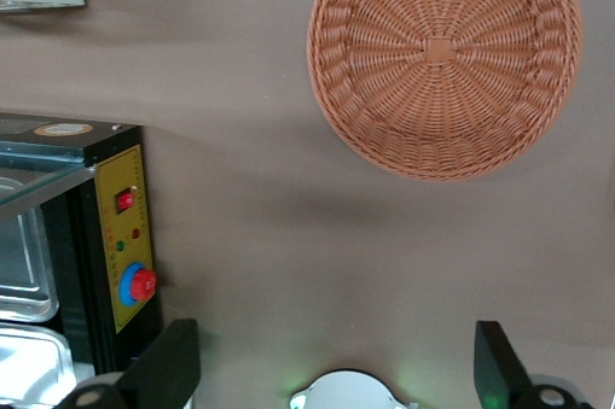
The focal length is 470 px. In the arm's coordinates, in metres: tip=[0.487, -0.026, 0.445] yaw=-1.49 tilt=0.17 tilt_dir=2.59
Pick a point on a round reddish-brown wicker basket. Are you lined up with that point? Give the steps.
Round reddish-brown wicker basket: pixel (446, 33)
Where the gripper would land: (399, 114)
Error right in the picture ≈ 0.054 m
Error up in the picture ≈ 0.096 m
Picture right, in the arm's axes = (cos(yaw), sin(yaw)) = (cos(-1.49), sin(-1.49)) = (0.081, -0.997)
Picture up, in the arm's axes = (-sin(yaw), cos(yaw)) = (0.997, 0.081)
Move = error right × picture right + error up × picture up = 0.054 × (0.081, -0.997) + 0.096 × (0.997, 0.081) = (0.100, -0.046) m
Goal = tip + move = (0.487, -0.026) + (0.100, -0.046) = (0.587, -0.072) m
Length of the move = √(0.100² + (-0.046)²) = 0.110 m
Lined up (within 0.02 m)? 0.110 ≥ 0.02, so no
